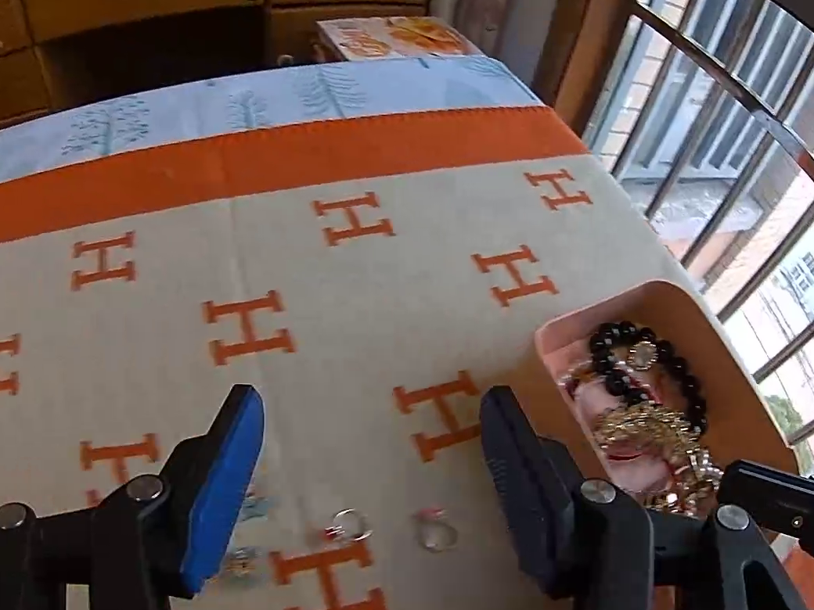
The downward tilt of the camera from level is 55 deg.
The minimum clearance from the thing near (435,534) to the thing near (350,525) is 0.9 inches.
